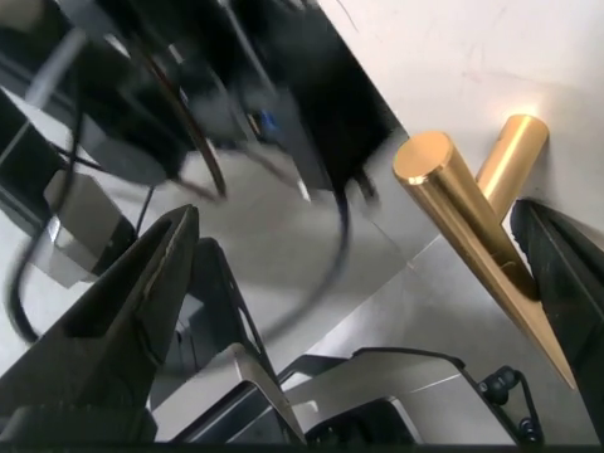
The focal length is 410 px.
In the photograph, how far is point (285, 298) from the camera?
34.29 inches

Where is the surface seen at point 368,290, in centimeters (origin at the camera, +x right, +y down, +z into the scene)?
(14.8, 14.1, 90.7)

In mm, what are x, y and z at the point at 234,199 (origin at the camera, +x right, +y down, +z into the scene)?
(-110, -45, 691)

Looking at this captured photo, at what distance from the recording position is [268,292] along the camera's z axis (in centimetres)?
84.9

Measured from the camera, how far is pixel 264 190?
0.69 meters

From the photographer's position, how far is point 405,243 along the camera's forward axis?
842mm

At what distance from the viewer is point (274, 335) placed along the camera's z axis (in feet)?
3.06

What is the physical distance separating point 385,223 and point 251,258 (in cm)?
26.7

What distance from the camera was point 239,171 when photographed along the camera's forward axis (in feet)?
2.20

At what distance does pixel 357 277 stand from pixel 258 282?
21.2cm

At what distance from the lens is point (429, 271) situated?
87.2 centimetres

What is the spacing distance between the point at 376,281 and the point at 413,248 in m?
0.11

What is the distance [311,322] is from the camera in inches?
36.82

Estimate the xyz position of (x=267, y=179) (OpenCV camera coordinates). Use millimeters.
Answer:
(-55, -77, 678)

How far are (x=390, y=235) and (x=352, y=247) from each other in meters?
0.08

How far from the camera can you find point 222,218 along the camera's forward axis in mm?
709
